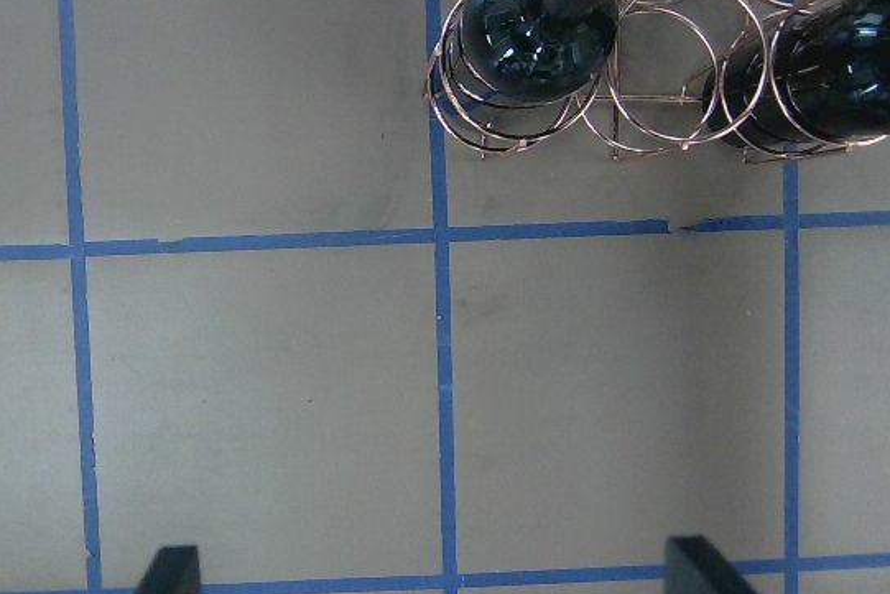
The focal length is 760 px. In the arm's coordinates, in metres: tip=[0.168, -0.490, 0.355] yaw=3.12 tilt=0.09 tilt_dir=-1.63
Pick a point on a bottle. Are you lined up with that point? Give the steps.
Bottle: pixel (537, 30)
Going straight down, the gripper lands at: (389, 364)
Gap right in the picture ≈ 0.061 m
Gap up in the picture ≈ 0.163 m
Picture right, in the arm's axes = (cos(yaw), sin(yaw)) = (cos(3.12), sin(3.12)) = (-1.000, 0.022)
Picture up, in the arm's axes = (-sin(yaw), cos(yaw)) = (-0.022, -1.000)
Move = gap right × picture right + gap up × picture up = 0.061 × (-1.000, 0.022) + 0.163 × (-0.022, -1.000) = (-0.065, -0.162) m
Target = tip + move = (0.168, -0.490) + (-0.065, -0.162) = (0.103, -0.652) m
Distance to move = √((-0.065)² + (-0.162)²) = 0.175 m
Lined up (within 0.02 m)? 0.175 ≥ 0.02, so no
